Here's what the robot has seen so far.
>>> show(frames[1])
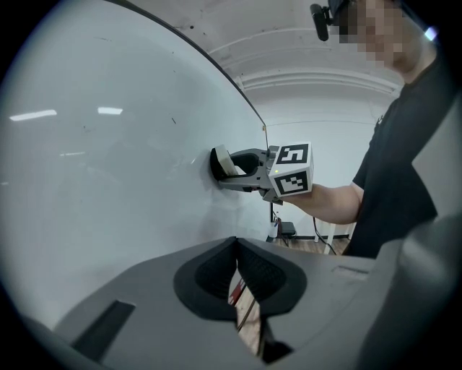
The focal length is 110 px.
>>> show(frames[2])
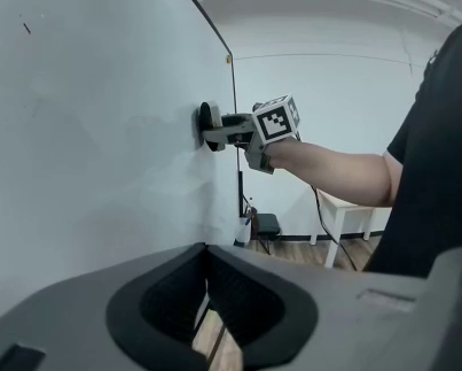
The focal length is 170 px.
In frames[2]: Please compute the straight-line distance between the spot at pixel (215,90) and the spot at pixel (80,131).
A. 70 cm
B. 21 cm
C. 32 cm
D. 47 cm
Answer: D.
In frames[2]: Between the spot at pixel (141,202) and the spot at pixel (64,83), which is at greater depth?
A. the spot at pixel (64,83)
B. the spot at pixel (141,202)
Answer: B.
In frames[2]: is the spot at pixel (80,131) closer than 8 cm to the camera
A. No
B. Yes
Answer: A.
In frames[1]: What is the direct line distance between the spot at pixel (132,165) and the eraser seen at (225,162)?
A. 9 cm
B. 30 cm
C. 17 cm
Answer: C.
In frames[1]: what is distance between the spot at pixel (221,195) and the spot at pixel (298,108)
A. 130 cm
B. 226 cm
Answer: B.
